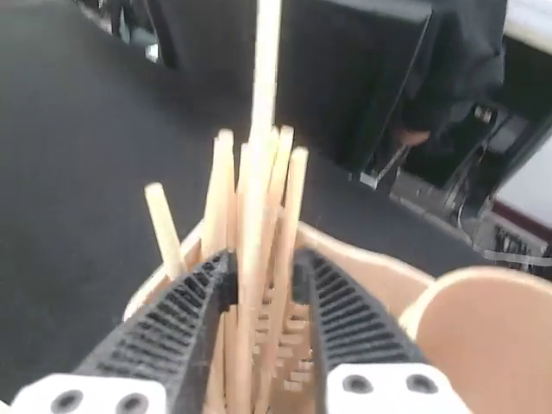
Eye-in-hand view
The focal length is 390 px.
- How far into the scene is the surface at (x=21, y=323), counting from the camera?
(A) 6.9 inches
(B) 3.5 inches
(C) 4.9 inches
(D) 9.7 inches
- D
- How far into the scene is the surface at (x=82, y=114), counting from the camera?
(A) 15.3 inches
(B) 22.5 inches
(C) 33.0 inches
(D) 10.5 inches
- A
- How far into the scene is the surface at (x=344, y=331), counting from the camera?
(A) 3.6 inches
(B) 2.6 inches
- A
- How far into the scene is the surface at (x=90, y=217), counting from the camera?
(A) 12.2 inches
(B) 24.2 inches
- A
